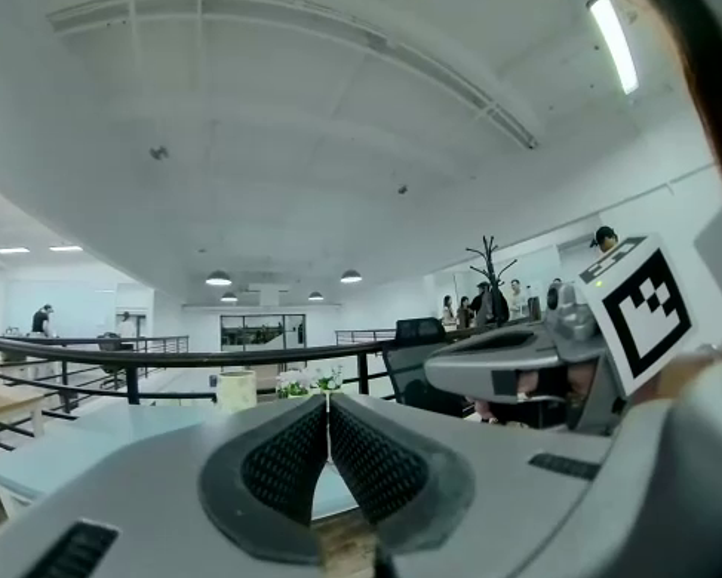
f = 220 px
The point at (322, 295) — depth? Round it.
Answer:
6.61 meters.
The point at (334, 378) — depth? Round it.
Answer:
0.94 meters.
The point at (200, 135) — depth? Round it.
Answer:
1.98 meters.
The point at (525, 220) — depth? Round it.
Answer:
3.04 meters.
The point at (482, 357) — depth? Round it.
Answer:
0.15 meters.
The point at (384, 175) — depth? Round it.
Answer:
3.44 meters.
